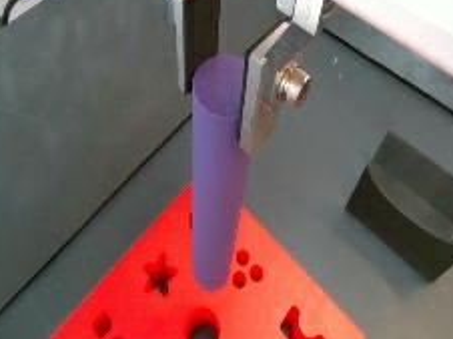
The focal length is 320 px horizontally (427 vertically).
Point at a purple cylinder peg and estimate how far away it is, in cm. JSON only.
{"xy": [219, 167], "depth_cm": 16.5}
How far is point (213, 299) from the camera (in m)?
0.332
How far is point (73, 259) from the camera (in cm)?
41.1
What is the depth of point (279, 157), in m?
0.472
